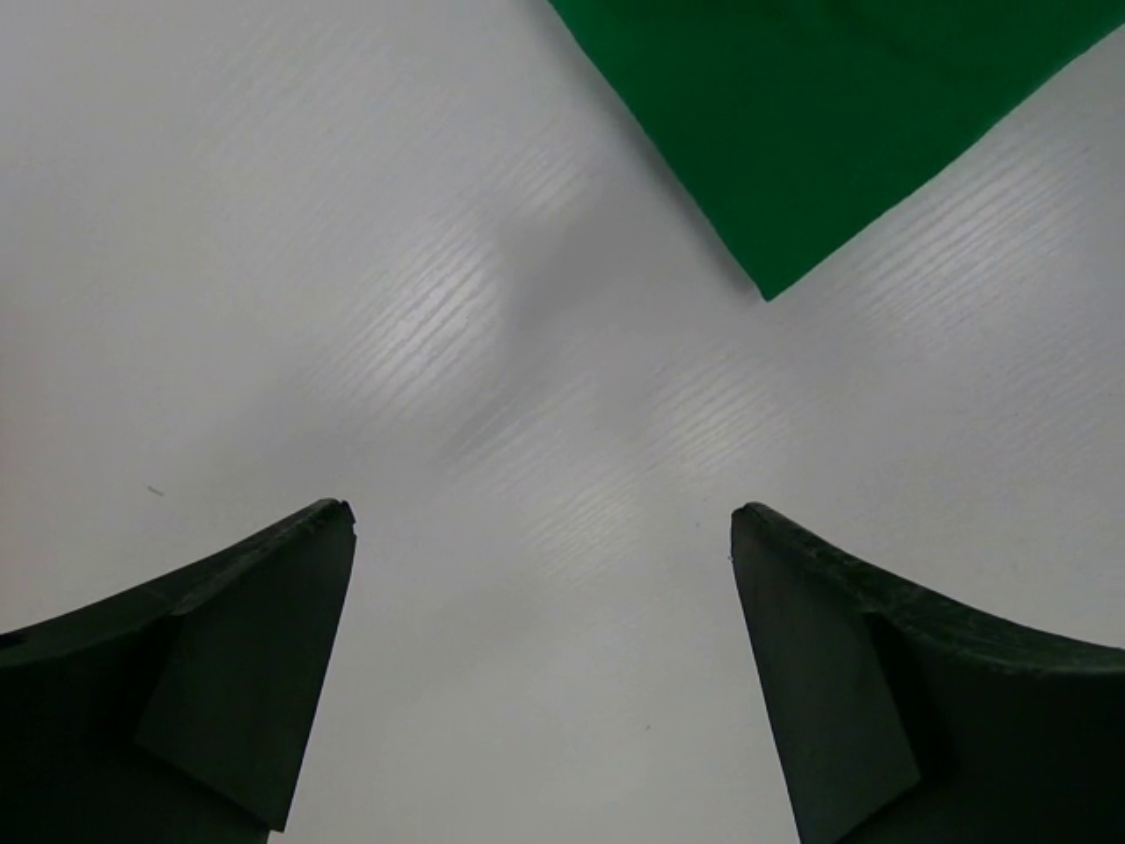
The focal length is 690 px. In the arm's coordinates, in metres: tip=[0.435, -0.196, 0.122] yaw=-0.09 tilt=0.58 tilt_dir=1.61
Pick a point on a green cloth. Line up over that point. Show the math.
Green cloth: at (798, 115)
Where the gripper would land: (575, 387)
Error right in the picture ≈ 0.068 m
Error up in the picture ≈ 0.088 m
Picture right, in the arm's axes = (cos(yaw), sin(yaw)) = (cos(-0.09), sin(-0.09)) = (0.996, -0.090)
Picture up, in the arm's axes = (-sin(yaw), cos(yaw)) = (0.090, 0.996)
Move = error right · picture right + error up · picture up = 0.068 · (0.996, -0.090) + 0.088 · (0.090, 0.996) = (0.076, 0.082) m
New position = tip + move = (0.435, -0.196) + (0.076, 0.082) = (0.511, -0.114) m
Length of the move = √(0.076² + 0.082²) = 0.112 m
Lined up before moving (within 0.02 m)? 0.112 ≥ 0.02, so no
